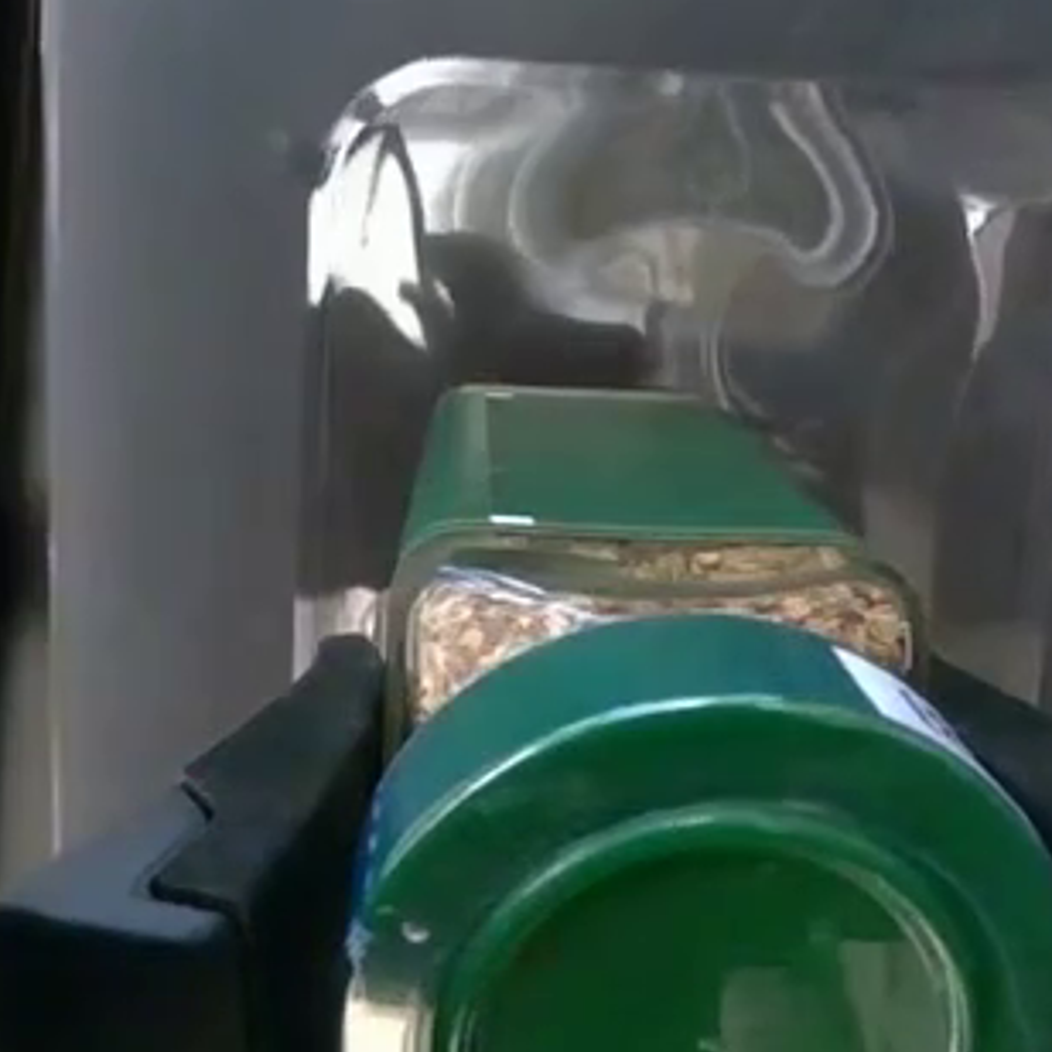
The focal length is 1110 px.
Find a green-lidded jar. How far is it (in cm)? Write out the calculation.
Pixel: (708, 889)
Edges: (360, 860), (1050, 860)
Span in the image = 1050 − 360 = 690 px
Real span ≈ 3.9 cm
Distance = focal length × real span ÷ span in the image = 1110 × 3.9 ÷ 690 = 6.3 cm
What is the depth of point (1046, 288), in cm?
17.7
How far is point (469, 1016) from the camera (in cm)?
6.1
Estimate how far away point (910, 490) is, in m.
0.181
